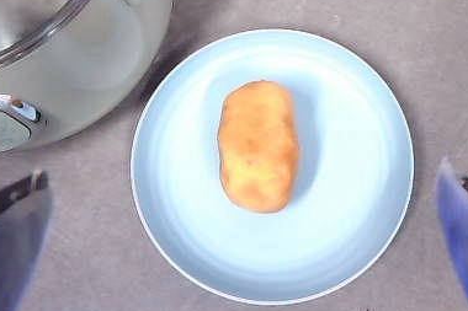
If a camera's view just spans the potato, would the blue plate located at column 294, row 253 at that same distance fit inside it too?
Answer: No.
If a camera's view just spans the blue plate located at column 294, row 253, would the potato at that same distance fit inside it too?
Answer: Yes.
